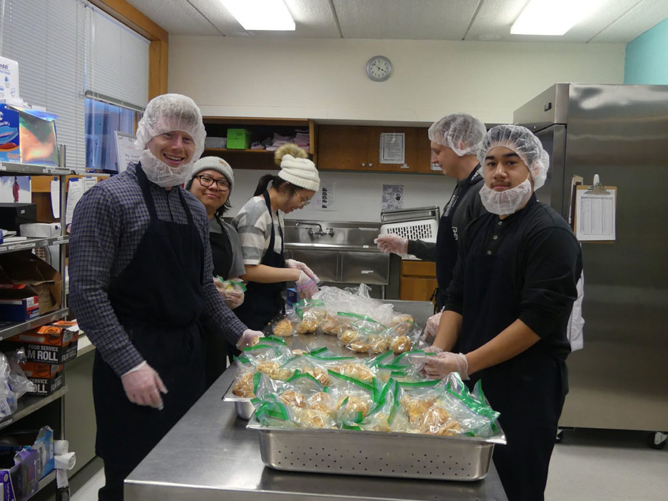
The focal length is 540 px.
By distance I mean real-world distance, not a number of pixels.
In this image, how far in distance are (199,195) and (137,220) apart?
0.79 m

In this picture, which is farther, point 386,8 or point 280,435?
point 386,8

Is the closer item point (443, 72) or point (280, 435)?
point (280, 435)

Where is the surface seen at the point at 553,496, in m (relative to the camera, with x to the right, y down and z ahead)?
(1.08, 1.21, 2.68)

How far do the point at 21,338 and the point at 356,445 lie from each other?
1.66 m

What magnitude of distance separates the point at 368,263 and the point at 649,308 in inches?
92.2

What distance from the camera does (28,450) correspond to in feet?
6.71

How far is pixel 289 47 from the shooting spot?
505cm

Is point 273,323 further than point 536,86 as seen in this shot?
No

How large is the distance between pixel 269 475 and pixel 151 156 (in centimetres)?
98

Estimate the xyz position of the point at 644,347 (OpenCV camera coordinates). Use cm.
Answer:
(183, 57, 319)

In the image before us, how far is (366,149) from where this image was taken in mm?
5344

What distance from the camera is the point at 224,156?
5.48 metres

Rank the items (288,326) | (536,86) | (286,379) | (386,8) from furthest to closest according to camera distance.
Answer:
(536,86), (386,8), (288,326), (286,379)

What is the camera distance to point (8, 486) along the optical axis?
6.20 ft

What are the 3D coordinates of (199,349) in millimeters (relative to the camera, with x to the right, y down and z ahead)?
(-427, 317, 1725)

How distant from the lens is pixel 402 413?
3.76 feet

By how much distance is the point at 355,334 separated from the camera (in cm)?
201

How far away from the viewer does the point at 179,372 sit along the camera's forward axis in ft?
5.34

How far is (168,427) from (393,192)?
4.18 meters

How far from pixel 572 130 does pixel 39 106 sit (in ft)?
10.6

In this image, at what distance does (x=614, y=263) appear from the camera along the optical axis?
312cm

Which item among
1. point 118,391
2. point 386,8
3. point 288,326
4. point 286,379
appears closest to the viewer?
point 286,379
